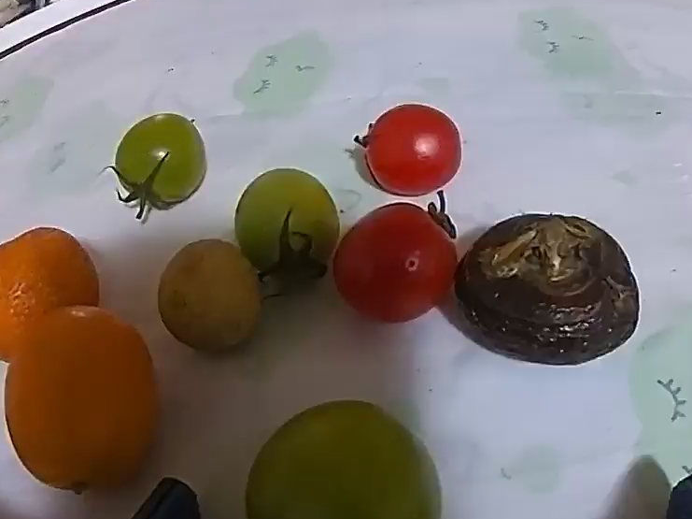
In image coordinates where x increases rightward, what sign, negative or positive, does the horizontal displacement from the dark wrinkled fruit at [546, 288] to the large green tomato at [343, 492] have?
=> negative
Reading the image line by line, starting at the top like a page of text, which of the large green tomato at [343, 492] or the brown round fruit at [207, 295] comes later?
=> the large green tomato
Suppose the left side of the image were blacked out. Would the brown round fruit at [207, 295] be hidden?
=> yes
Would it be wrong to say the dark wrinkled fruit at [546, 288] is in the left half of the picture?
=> yes
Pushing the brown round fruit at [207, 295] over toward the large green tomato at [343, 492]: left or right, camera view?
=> right
